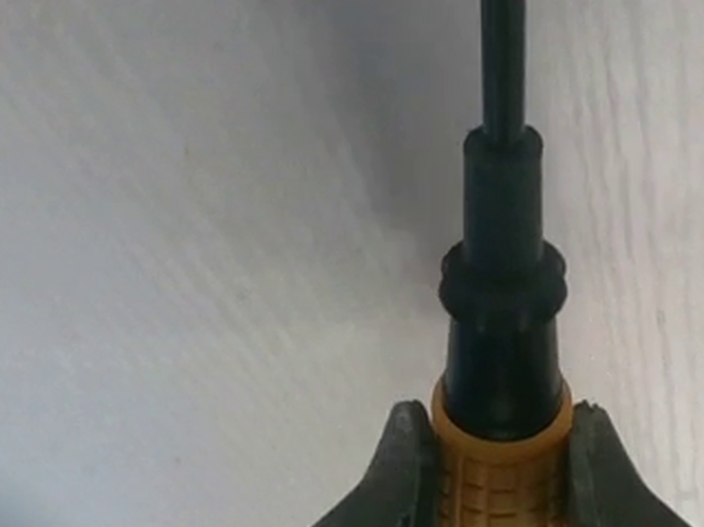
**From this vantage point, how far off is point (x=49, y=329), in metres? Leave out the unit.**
0.174

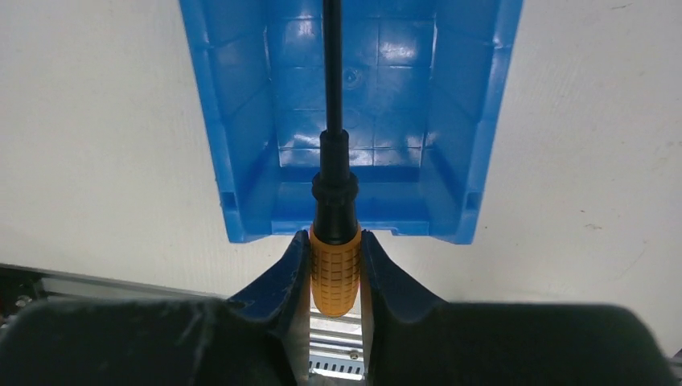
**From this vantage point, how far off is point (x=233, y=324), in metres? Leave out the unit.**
0.032

